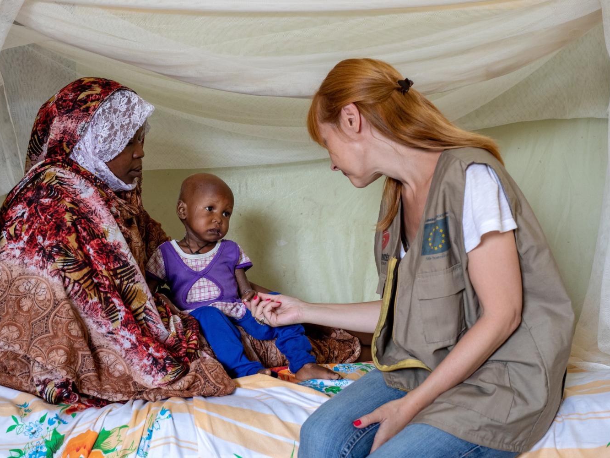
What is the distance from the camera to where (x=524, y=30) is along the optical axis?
6.68 feet

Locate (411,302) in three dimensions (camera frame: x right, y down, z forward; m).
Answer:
(0.26, 0.18, 1.55)

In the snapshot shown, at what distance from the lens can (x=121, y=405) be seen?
1.90m

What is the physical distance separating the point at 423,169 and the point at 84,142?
1156mm

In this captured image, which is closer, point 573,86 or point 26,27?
point 26,27

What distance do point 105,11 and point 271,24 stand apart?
1.80ft

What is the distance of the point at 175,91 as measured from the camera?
7.99ft

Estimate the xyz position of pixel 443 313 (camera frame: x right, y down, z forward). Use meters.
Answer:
(0.33, 0.20, 1.51)

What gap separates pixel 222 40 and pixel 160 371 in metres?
1.14

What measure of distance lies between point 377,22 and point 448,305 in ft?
3.54

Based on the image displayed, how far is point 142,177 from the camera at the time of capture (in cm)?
288

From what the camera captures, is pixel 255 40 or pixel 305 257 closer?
pixel 255 40

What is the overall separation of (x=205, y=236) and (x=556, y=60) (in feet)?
5.09

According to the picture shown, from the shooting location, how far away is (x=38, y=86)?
8.00ft

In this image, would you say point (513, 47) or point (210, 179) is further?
point (210, 179)

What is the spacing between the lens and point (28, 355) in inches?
74.9

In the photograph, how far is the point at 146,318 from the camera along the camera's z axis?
81.1 inches

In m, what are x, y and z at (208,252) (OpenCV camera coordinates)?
(-0.37, 0.09, 2.48)

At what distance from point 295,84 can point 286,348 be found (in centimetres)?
92

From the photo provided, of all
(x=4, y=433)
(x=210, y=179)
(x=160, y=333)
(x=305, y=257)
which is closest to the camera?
(x=4, y=433)

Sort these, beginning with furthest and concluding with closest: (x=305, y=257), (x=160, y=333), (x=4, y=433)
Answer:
(x=305, y=257) → (x=160, y=333) → (x=4, y=433)

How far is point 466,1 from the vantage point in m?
1.96

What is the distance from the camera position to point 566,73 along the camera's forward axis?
2549mm
